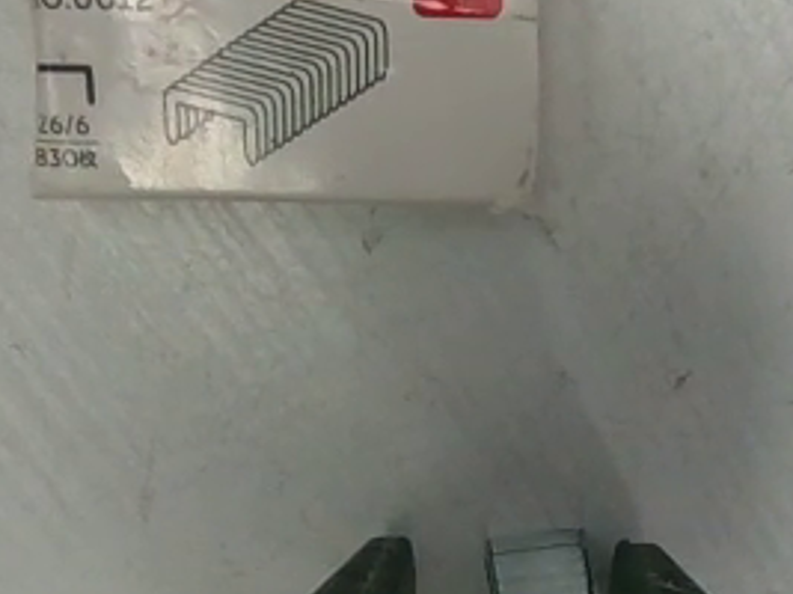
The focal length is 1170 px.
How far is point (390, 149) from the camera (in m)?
0.114
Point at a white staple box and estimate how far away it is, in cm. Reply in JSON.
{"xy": [283, 40], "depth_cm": 11.1}
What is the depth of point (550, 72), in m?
0.129
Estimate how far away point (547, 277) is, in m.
0.137
